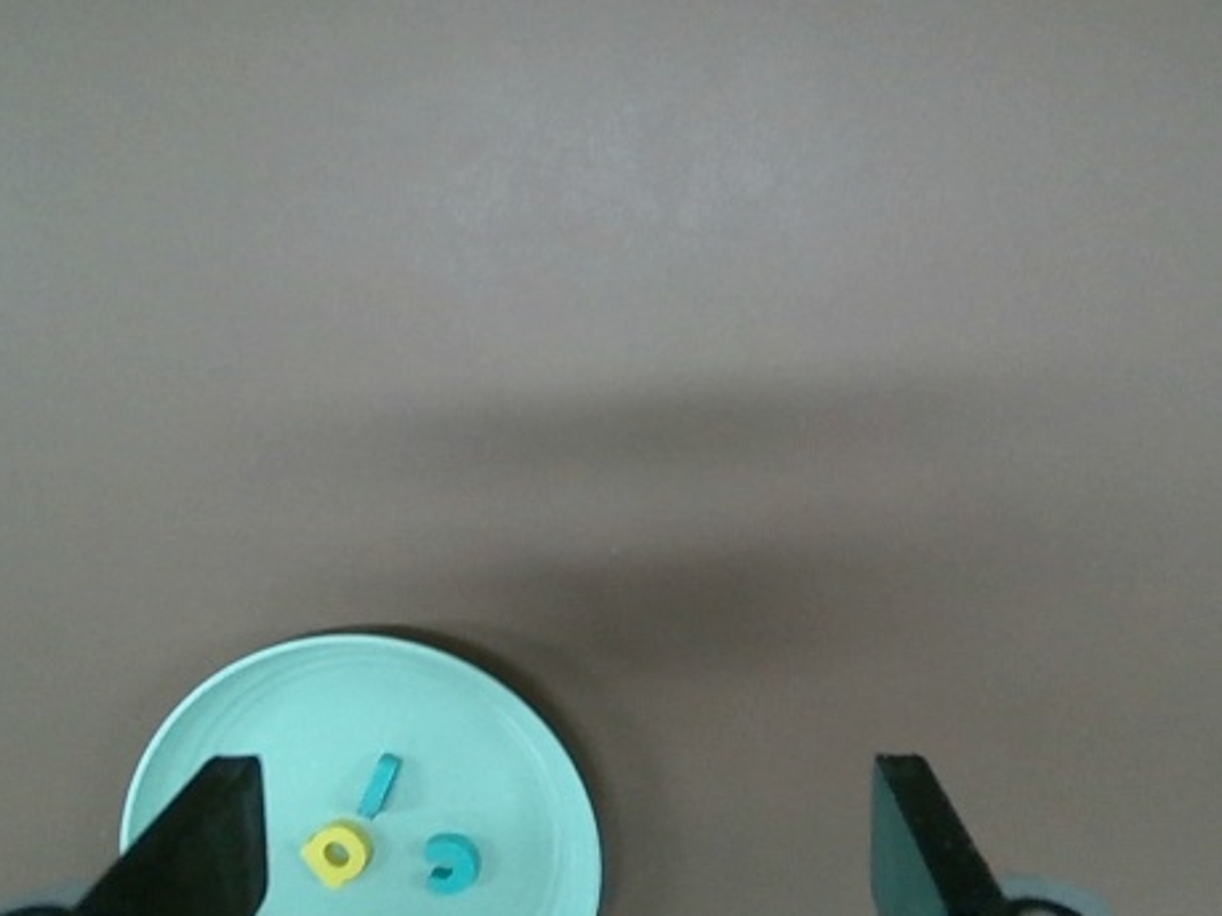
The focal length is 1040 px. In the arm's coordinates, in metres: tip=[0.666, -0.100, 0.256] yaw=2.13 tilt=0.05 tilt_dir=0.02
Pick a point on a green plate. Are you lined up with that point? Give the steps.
Green plate: at (318, 706)
Spot straight below the gripper: (629, 452)
Error right in the image ~ -0.133 m
Error up in the image ~ -0.105 m
Image right, in the arm's axes = (cos(yaw), sin(yaw)) = (cos(2.13), sin(2.13)) = (-0.531, 0.848)
Image up, in the arm's axes = (-sin(yaw), cos(yaw)) = (-0.848, -0.531)
Move = error right * image right + error up * image up = -0.133 * (-0.531, 0.848) + (-0.105) * (-0.848, -0.531) = (0.160, -0.057) m
Target = tip + move = (0.666, -0.100) + (0.160, -0.057) = (0.826, -0.157) m
Length of the move = sqrt(0.160**2 + (-0.057)**2) = 0.170 m
Lined up (within 0.02 m)? 0.170 >= 0.02, so no
